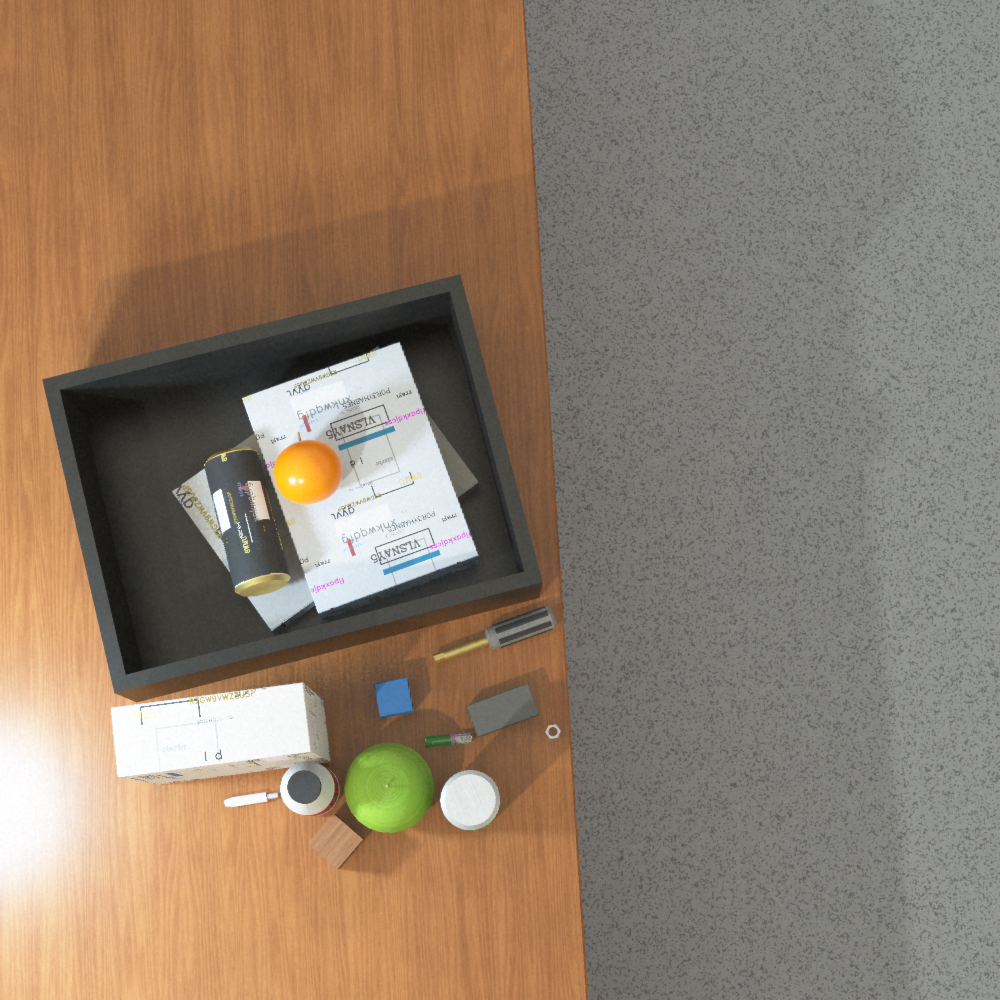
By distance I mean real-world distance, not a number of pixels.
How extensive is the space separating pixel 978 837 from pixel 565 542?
2.081ft

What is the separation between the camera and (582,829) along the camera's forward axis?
2.544m

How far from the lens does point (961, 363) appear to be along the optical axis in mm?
2647

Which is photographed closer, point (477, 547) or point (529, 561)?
point (529, 561)

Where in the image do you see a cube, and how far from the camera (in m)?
(394, 697), 1.928 m

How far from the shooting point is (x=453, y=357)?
201.3 centimetres

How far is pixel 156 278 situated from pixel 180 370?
14.4cm

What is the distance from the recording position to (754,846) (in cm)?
254.2

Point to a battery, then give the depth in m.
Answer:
(448, 739), 1.942 m

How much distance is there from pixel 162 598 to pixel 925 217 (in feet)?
4.024

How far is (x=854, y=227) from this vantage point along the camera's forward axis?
2.677 meters

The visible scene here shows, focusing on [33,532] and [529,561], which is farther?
[33,532]

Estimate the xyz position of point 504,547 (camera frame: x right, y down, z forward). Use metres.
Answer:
(0.004, 0.046, 1.981)

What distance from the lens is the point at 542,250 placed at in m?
2.669

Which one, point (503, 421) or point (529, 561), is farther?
point (503, 421)

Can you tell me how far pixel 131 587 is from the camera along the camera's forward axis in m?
1.973

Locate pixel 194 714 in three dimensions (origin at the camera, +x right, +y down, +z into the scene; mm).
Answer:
(-260, 183, 1737)

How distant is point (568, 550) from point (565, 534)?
0.021 meters

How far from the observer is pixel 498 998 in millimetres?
1913
